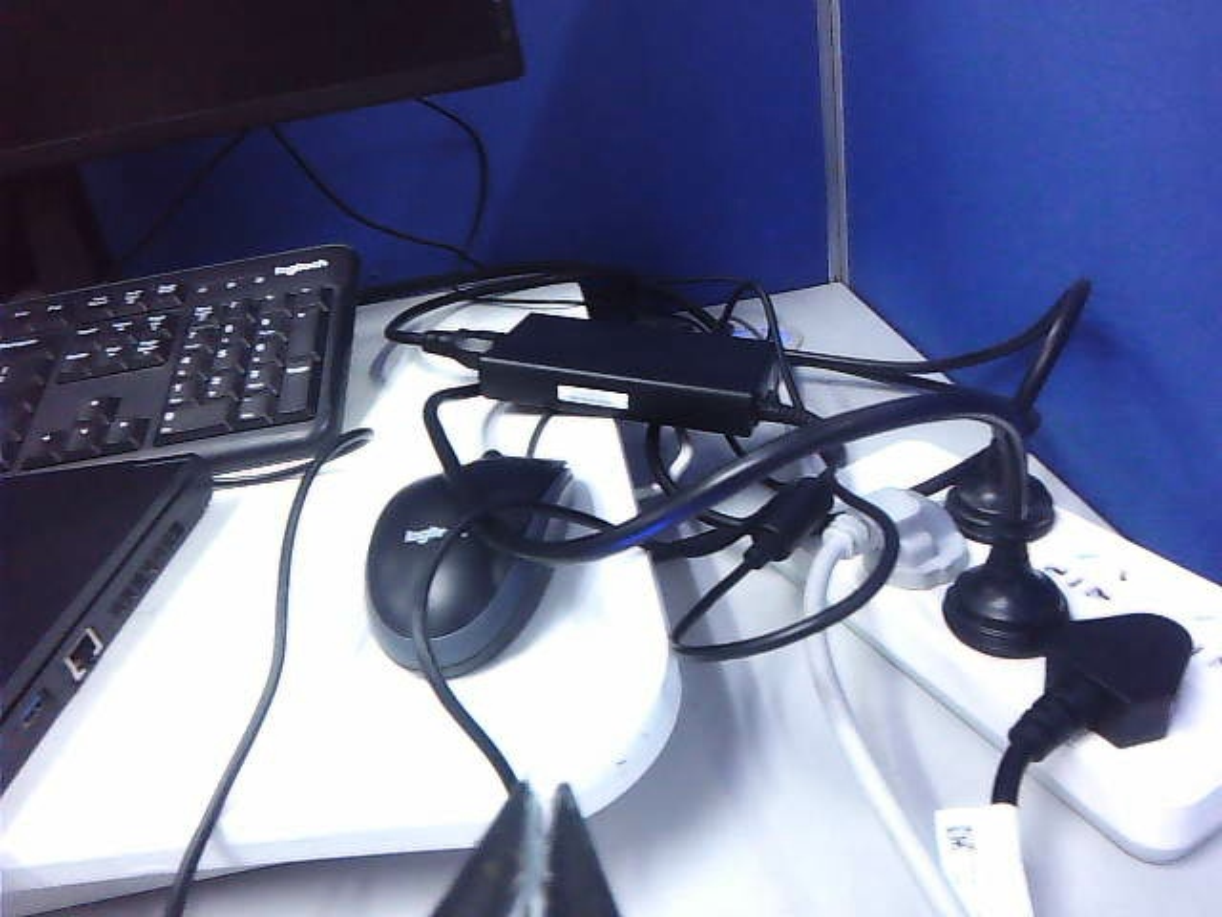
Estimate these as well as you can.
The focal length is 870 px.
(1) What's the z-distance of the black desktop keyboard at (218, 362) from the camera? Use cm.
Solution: 44.1
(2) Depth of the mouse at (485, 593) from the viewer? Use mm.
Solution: 265
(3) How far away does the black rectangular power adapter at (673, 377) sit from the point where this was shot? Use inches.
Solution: 15.6
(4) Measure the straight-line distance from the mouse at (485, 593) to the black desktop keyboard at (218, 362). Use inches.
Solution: 10.1
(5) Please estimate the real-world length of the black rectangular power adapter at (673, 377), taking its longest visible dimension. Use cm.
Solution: 13.9
